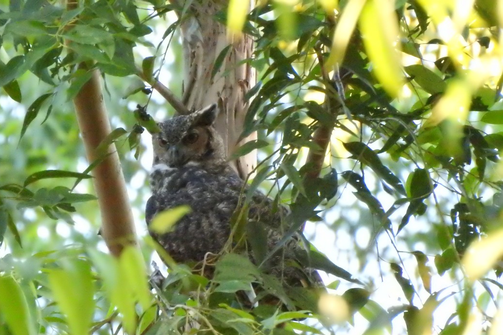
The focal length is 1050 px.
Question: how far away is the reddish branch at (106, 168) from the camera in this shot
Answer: 1.92 meters

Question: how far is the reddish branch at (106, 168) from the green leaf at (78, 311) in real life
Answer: 0.95 meters

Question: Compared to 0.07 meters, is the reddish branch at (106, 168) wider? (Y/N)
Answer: N

